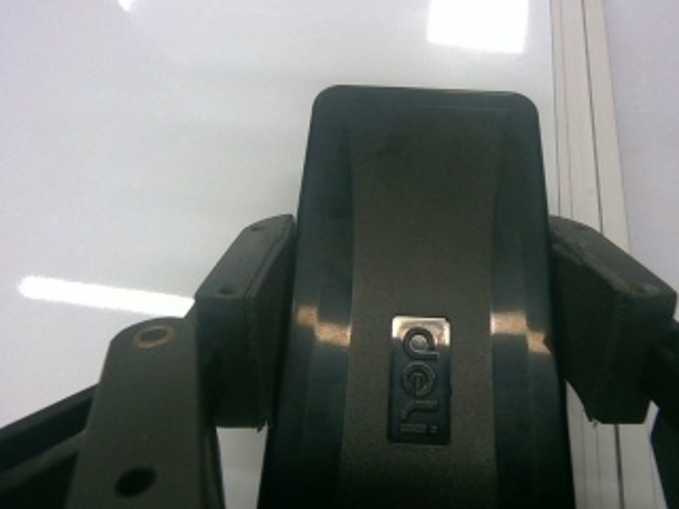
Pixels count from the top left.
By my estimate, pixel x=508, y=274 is 3 in from the camera.
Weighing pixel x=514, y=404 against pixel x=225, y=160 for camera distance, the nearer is pixel x=514, y=404.
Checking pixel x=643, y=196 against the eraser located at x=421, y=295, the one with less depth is the eraser located at x=421, y=295.
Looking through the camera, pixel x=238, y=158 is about 5 in away.
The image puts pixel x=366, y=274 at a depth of 3 in.
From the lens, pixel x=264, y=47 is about 6 in away.
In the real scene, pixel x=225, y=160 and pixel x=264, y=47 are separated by 2 in, point to point.
